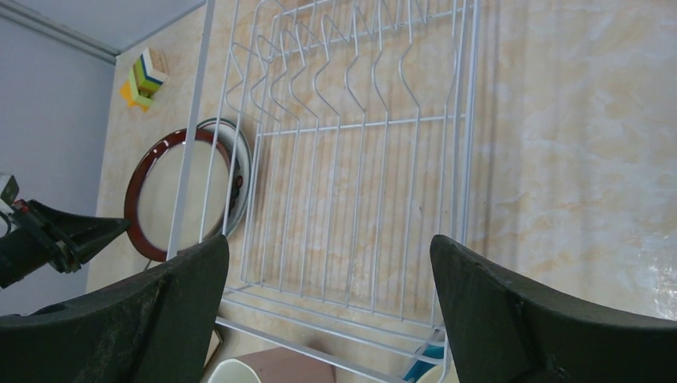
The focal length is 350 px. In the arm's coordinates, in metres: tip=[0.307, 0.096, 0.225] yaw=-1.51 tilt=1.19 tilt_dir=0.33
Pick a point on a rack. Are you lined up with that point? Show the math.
Rack: pixel (349, 73)
Spot straight below the gripper: (457, 262)
Offset right in the picture ≈ -0.109 m
Offset up in the picture ≈ 0.230 m
Picture right, in the arm's axes = (cos(yaw), sin(yaw)) = (cos(-1.51), sin(-1.51)) = (0.061, -0.998)
Picture up, in the arm's axes = (-sin(yaw), cos(yaw)) = (0.998, 0.061)
Move = offset right × picture right + offset up × picture up = -0.109 × (0.061, -0.998) + 0.230 × (0.998, 0.061) = (0.223, 0.123) m
Goal = tip + move = (0.307, 0.096) + (0.223, 0.123) = (0.530, 0.219) m
Length of the move = √(0.223² + 0.123²) = 0.255 m
Lined up (within 0.02 m)? 0.255 ≥ 0.02, so no
